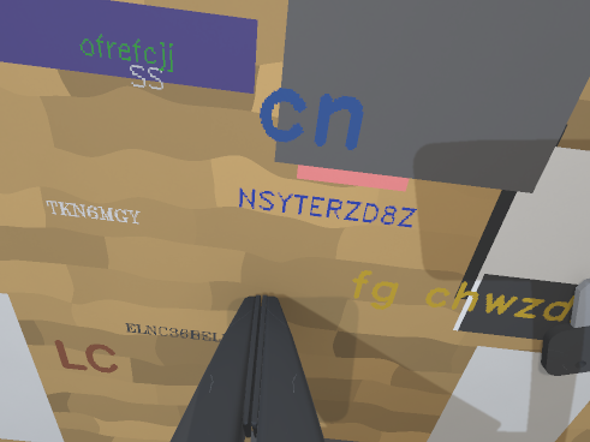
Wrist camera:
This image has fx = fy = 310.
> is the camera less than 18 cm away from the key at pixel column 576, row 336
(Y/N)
Y.
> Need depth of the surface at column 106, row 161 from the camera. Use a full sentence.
The scene depth at the surface at column 106, row 161 is 9.5 cm.
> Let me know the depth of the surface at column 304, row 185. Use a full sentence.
From the look of it, the surface at column 304, row 185 is 9.6 cm from the camera.
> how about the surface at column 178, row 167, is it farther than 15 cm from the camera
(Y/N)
N.
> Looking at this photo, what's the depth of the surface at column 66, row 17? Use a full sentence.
Measured from the camera, the surface at column 66, row 17 is 7.9 cm away.
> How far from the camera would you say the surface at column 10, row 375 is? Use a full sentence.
Relative to the camera, the surface at column 10, row 375 sits at a depth of 14.1 cm.
